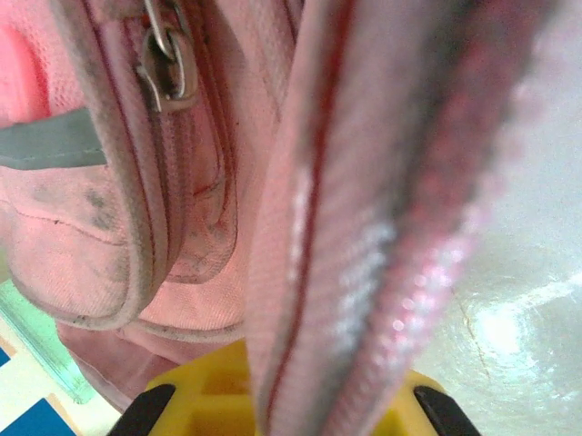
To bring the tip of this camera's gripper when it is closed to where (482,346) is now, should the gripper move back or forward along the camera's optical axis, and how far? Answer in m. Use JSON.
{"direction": "forward", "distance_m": 0.022}

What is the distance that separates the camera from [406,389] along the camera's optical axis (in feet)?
0.206

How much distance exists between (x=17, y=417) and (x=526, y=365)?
0.926m

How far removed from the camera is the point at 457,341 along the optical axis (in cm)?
12.1

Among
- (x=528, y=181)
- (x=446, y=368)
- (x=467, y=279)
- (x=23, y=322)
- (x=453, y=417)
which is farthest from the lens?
(x=23, y=322)

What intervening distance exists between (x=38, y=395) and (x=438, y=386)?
931 millimetres

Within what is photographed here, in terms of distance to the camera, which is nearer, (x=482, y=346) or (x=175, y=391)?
(x=175, y=391)

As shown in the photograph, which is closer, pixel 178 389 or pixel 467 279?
pixel 178 389

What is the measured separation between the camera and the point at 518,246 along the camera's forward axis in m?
0.091

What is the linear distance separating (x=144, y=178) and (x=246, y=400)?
0.047m

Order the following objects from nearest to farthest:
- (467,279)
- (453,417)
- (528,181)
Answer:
(453,417)
(528,181)
(467,279)

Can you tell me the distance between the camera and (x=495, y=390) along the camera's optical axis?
0.401 feet

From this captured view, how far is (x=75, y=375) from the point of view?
56.9 cm

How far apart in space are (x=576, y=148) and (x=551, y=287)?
0.038m

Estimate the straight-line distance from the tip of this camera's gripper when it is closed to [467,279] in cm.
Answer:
5.6

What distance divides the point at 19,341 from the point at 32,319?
11.03 inches

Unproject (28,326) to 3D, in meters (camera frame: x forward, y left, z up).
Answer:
(0.569, 0.419, -0.178)

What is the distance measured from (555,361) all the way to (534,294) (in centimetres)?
2.4

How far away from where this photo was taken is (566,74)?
0.069 m

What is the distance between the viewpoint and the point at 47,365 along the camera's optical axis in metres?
0.554

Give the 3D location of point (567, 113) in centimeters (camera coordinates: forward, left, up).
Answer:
(7.1, -5.7, 2.1)

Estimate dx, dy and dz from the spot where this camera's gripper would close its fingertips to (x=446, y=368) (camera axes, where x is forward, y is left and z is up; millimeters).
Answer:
(38, -57, -22)

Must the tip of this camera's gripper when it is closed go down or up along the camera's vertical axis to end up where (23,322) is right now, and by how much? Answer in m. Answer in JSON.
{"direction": "down", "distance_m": 0.138}

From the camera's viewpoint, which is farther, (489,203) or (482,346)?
(482,346)

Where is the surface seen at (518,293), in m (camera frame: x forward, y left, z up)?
(0.098, -0.064, -0.021)

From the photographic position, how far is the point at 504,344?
0.360 feet

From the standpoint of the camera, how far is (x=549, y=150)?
0.250 feet
